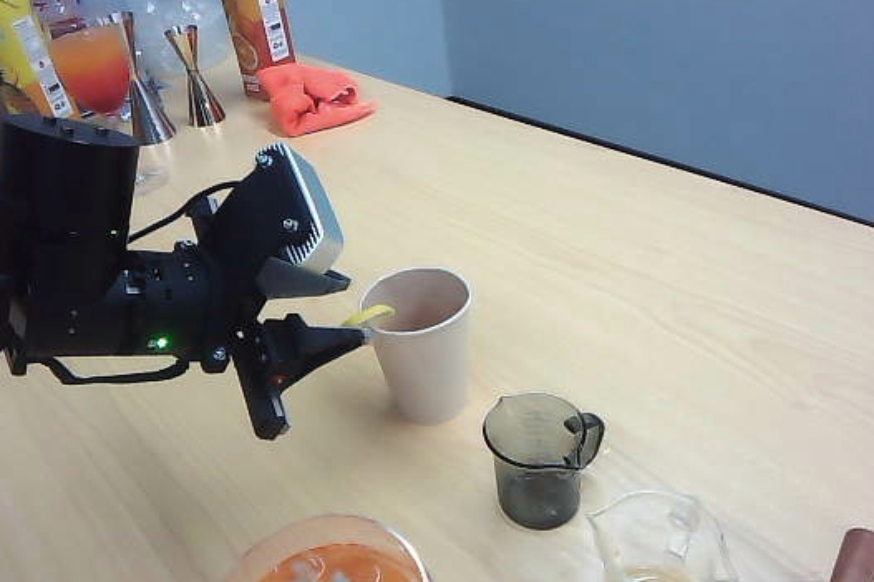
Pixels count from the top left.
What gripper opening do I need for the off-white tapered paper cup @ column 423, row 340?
I'd put it at 6.4 cm.
